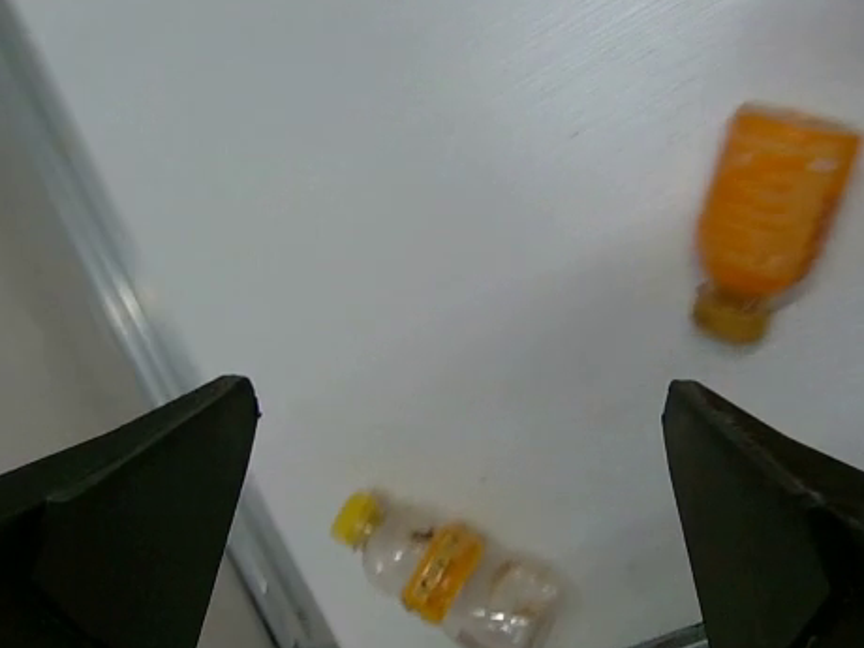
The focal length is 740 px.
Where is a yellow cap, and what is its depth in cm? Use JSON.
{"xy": [359, 515], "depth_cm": 45.3}
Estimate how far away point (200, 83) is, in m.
0.486
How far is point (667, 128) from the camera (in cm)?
41.5
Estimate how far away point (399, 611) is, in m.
0.495
